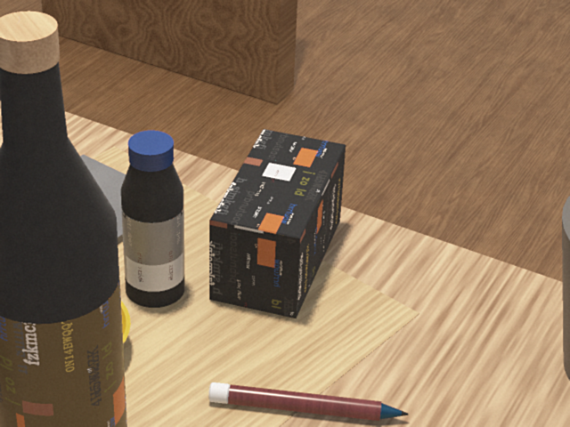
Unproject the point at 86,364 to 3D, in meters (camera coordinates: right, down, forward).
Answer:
(-0.106, 0.080, 0.688)

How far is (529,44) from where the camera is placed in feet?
8.38

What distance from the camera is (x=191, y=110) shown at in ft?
7.57

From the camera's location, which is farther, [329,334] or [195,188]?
[195,188]

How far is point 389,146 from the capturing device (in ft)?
7.33

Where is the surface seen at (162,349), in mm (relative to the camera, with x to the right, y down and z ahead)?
(-83, 92, 872)

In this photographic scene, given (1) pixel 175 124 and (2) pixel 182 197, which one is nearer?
(2) pixel 182 197

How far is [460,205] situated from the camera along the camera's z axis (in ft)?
6.88

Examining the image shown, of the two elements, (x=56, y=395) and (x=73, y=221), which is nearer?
(x=73, y=221)

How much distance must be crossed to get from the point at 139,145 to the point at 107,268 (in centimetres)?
19.3

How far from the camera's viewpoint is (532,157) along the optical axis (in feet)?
7.29

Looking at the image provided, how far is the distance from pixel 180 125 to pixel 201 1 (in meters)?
0.23

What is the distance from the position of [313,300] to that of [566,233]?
0.667 feet

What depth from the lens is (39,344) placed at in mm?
670

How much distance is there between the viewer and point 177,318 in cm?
89.8

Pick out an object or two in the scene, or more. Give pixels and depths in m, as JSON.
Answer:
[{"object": "bottle", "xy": [152, 222], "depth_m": 0.863}, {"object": "marker", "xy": [302, 402], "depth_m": 0.821}]

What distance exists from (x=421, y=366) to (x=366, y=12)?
6.057 feet

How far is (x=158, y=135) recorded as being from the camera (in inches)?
33.78
